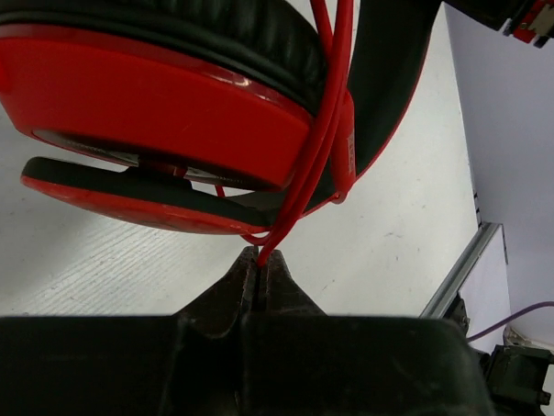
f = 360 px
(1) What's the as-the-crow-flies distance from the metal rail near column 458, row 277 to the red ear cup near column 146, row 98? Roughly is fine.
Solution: 60 centimeters
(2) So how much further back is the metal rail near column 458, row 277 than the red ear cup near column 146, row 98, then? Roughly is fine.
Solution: 50 centimeters
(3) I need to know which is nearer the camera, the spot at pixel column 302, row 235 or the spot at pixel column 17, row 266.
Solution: the spot at pixel column 17, row 266
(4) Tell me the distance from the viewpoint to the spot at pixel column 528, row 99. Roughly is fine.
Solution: 51 centimeters
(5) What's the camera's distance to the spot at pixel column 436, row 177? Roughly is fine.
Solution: 48 centimeters
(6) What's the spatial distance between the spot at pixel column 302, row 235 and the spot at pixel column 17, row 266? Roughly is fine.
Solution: 20 centimeters
